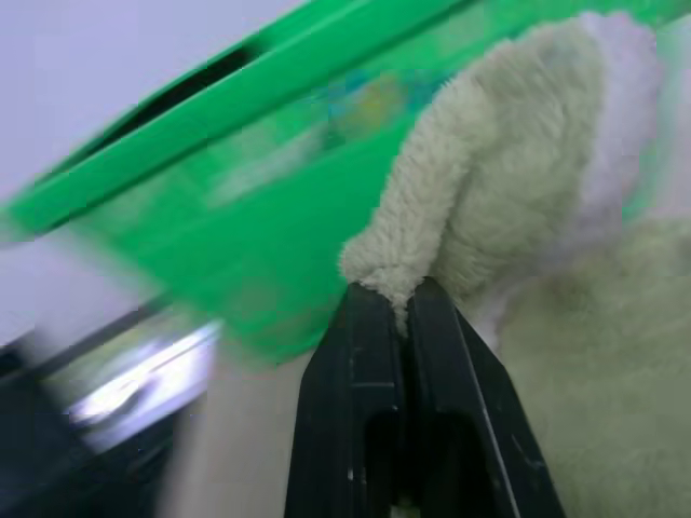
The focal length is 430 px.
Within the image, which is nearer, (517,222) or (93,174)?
(517,222)

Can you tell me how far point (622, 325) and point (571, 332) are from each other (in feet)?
0.04

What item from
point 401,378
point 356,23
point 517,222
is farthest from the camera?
point 356,23

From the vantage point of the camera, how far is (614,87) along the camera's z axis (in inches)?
3.19

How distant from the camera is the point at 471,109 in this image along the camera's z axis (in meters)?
0.08

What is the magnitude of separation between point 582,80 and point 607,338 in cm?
6.2

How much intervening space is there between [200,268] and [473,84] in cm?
12.9

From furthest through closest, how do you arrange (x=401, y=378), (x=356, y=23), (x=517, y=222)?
(x=356, y=23) > (x=517, y=222) > (x=401, y=378)

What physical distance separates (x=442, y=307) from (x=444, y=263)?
0.066 feet

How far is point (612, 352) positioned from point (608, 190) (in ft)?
0.14

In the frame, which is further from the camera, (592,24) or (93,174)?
(93,174)

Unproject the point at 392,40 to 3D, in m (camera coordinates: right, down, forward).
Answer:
(0.013, -0.063, 0.121)

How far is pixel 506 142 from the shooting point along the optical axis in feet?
0.27

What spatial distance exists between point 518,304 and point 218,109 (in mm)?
104

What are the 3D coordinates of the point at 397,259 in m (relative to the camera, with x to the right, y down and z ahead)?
(0.010, 0.000, 0.079)

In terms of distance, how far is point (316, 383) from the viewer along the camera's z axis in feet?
0.22

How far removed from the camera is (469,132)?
0.08 meters

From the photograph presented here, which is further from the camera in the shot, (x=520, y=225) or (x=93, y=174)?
(x=93, y=174)

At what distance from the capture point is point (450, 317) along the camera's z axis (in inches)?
2.79

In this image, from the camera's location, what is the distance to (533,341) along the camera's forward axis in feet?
0.36

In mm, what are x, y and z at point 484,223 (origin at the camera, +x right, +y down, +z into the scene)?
(28, -7, 87)

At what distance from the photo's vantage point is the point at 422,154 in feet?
0.26

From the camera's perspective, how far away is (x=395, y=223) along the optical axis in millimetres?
82
